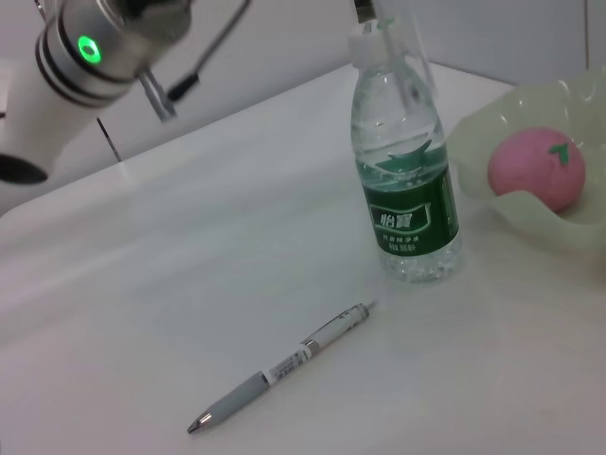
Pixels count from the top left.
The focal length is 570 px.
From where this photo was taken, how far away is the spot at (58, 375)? 44.9 centimeters
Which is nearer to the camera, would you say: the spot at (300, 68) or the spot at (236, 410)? the spot at (236, 410)
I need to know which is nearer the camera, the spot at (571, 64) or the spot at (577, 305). the spot at (577, 305)
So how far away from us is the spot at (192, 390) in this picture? 39.5 centimeters
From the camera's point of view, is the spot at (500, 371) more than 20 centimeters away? yes
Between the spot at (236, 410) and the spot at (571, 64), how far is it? 45.1 centimeters
